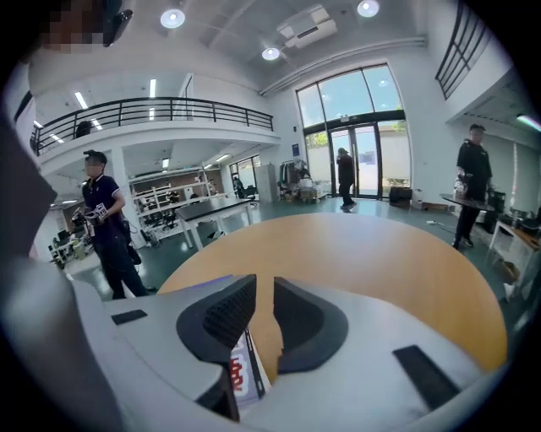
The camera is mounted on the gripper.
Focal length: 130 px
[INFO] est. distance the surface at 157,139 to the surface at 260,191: 4.22 metres
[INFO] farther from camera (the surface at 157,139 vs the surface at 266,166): the surface at 266,166
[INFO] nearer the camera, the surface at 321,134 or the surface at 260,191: the surface at 321,134
